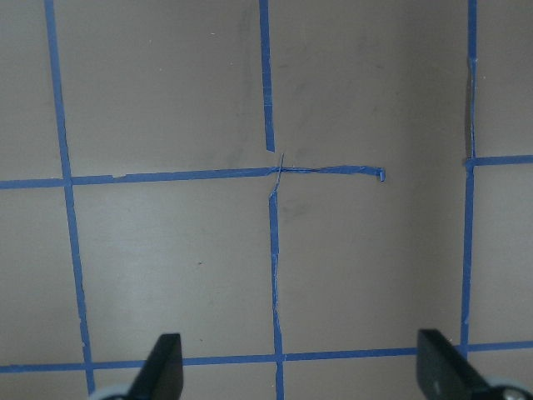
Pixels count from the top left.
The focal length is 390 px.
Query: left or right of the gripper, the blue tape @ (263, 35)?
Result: left
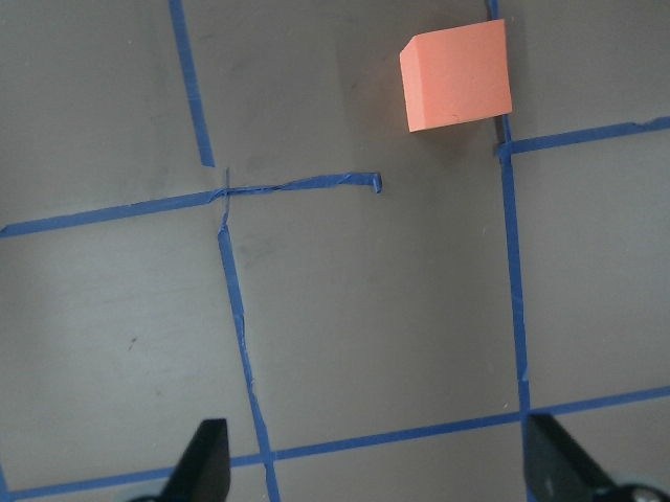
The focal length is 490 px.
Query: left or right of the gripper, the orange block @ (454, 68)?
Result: right
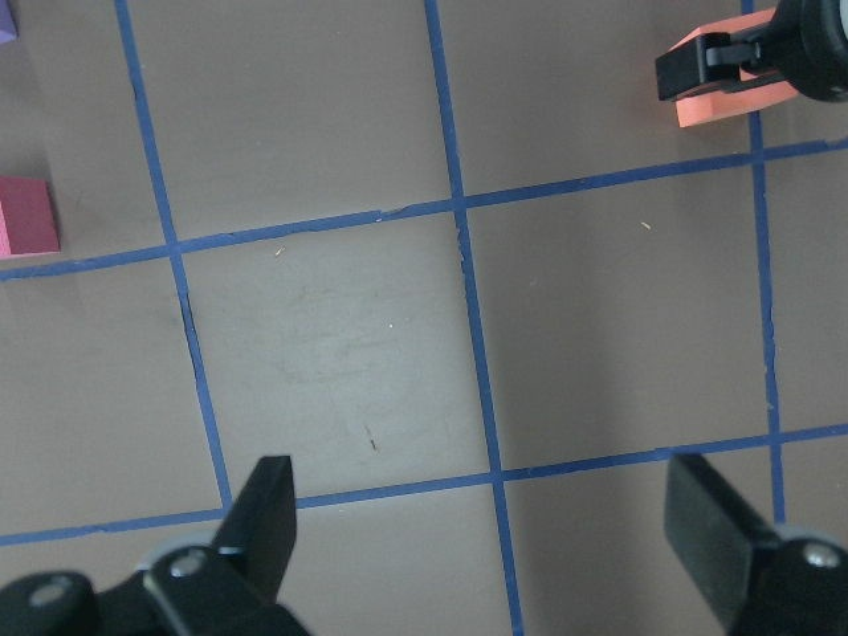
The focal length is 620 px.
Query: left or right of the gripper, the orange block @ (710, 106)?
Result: right
